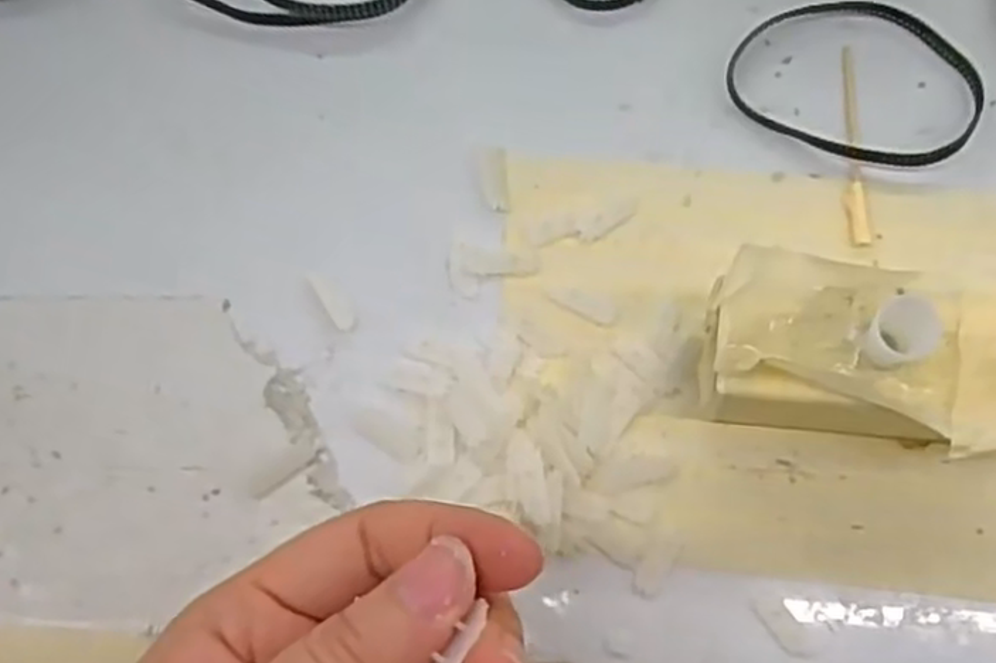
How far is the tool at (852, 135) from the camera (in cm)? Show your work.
Opposite edges: (842, 48), (865, 248)
True span parallel to the image plane ≈ 5.6 cm
Apparent span = √((865 - 842)² + (248 - 48)²) = 201 px
Focal length ≈ 960 px
Distance from the camera = focal length × true span / apparent span = 960 × 5.6 / 201 = 26.7 cm
